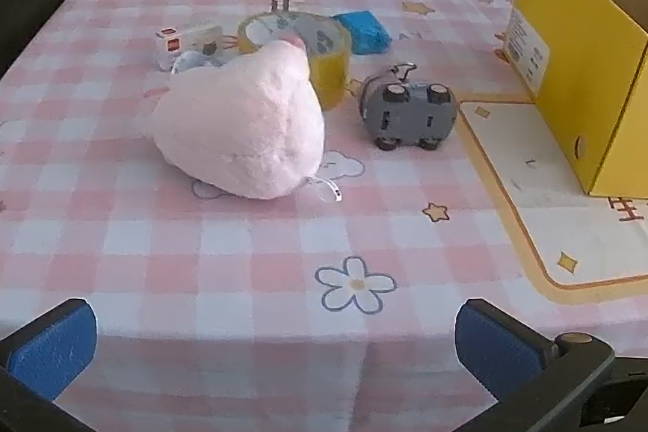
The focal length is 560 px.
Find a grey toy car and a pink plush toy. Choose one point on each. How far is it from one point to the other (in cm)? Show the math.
Grey toy car: at (409, 116), depth ≈ 35.4 cm
Pink plush toy: at (245, 134), depth ≈ 28.4 cm
Offset across the image ≈ 10.3 cm
Depth offset = 35.4 − 28.4 = 7.0 cm
Straight-line distance = √(offset across the image² + depth offset²) = √(10.3² + 7.0²) = 12.5 cm
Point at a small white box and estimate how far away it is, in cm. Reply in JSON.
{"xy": [186, 41], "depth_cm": 43.7}
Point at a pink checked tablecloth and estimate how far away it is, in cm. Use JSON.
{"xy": [174, 264], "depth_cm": 28.3}
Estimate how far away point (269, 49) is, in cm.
29.9
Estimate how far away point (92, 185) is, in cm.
32.8
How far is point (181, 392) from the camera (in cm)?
26.7
